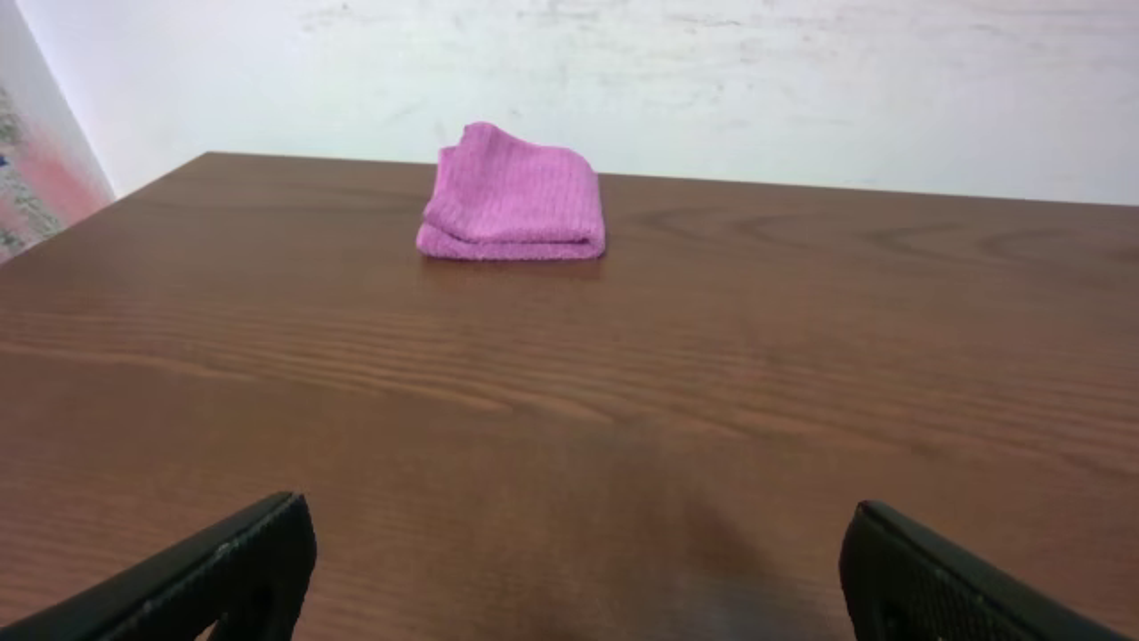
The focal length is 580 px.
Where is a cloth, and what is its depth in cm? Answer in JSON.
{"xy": [513, 202], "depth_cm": 49.4}
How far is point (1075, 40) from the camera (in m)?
0.508
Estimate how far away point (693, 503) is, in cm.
28.5
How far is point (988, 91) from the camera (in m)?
0.541
